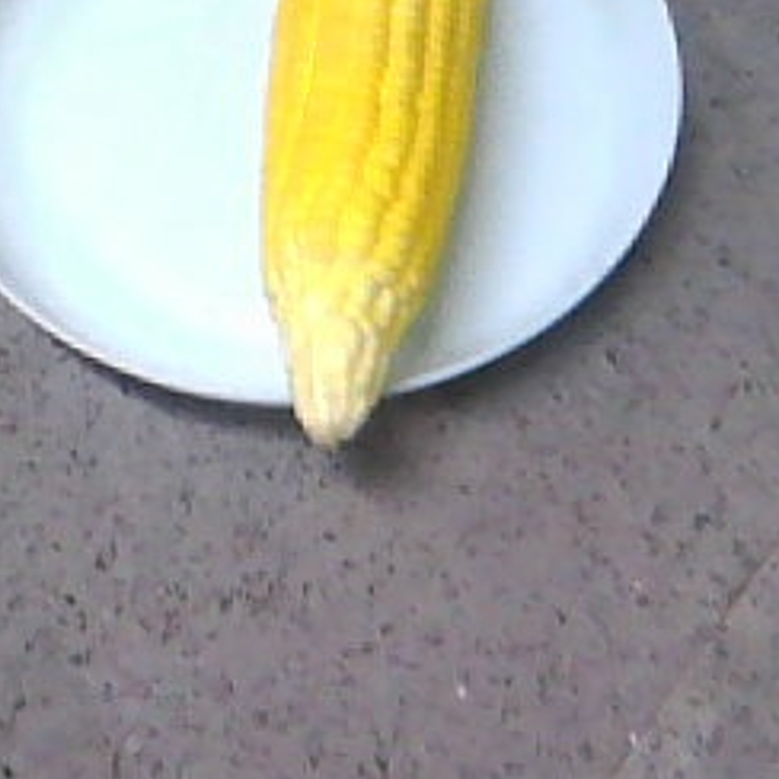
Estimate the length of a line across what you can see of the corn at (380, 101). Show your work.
True size ~ 4.5 cm
Edge pixels: (270, 88), (469, 113)
Size in the image = sqrt((469 - 270)**2 + (113 - 88)**2) = 201 px
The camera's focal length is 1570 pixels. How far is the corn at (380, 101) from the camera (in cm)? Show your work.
Depth = focal length * true size / size in the image = 1570 * 4.5 / 201 = 35.1 cm
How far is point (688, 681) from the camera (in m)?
0.34
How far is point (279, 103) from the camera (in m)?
0.35
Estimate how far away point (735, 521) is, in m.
0.35
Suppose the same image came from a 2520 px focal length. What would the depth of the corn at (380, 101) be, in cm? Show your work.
Depth = focal length * true size / size in the image = 2520 * 4.5 / 201 = 56.4 cm
